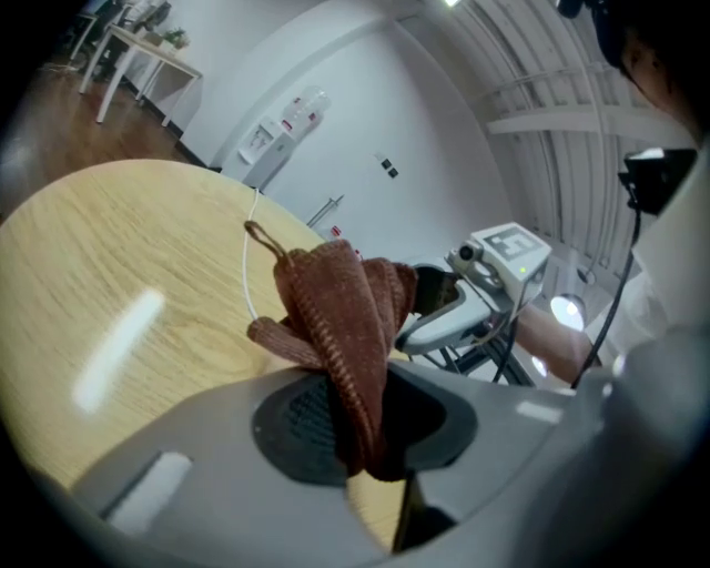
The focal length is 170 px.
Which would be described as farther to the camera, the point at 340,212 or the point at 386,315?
the point at 340,212

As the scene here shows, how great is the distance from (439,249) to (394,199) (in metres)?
0.894

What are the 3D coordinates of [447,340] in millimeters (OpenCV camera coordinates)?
(73, 50, 123)

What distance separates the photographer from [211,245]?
133 millimetres

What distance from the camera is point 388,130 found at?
4.264 feet

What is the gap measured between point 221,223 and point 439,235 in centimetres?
219.3

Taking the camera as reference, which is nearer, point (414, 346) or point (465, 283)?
point (414, 346)

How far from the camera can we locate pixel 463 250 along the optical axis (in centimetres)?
17.1

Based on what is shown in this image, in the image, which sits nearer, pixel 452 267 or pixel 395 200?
pixel 452 267

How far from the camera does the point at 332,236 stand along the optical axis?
165.8 centimetres

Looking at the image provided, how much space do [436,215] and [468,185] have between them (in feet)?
1.859

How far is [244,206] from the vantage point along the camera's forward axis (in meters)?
0.225

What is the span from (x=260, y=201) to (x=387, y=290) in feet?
1.046

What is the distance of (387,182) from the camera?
158.4cm

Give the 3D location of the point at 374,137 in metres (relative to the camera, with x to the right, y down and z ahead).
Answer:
(0.160, -1.370, 1.328)

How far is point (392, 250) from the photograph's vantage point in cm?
196.4

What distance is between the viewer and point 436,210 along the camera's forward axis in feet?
5.831
